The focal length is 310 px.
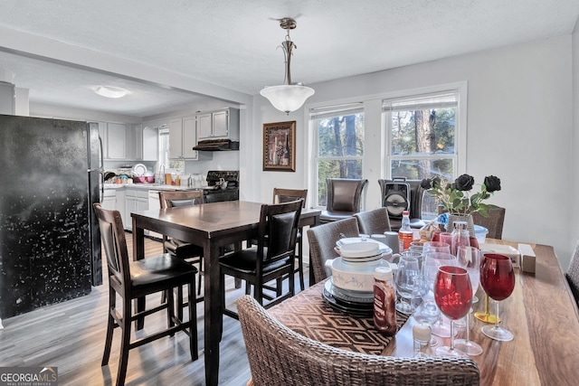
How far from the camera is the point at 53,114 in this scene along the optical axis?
5289mm

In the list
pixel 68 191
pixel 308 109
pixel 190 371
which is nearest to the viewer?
pixel 190 371

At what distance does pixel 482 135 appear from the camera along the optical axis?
2994 millimetres

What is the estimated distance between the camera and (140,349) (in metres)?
2.07

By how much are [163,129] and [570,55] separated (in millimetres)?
6296

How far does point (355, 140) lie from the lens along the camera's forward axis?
3.88m

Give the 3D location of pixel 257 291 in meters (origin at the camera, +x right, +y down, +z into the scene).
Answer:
(-0.20, 0.61, 1.90)

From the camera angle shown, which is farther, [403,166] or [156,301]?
[403,166]

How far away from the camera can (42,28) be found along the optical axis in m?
2.44

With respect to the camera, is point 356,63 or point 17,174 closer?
point 17,174

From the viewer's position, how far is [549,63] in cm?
267

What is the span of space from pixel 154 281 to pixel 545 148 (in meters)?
3.28

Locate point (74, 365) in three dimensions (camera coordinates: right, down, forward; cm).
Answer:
(-131, 106, 188)

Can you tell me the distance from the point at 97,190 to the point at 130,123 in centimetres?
388

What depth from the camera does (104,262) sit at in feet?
14.0

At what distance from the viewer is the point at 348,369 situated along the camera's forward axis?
1.28ft

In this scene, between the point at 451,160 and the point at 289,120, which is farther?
the point at 289,120

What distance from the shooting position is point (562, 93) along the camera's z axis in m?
2.63

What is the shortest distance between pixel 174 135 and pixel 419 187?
4.36 metres

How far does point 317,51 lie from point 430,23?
1006 mm

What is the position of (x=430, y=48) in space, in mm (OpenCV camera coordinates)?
(1316, -1354, 2887)

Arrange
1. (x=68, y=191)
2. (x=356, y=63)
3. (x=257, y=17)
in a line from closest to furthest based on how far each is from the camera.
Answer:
(x=257, y=17), (x=68, y=191), (x=356, y=63)

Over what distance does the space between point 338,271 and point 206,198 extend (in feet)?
12.3
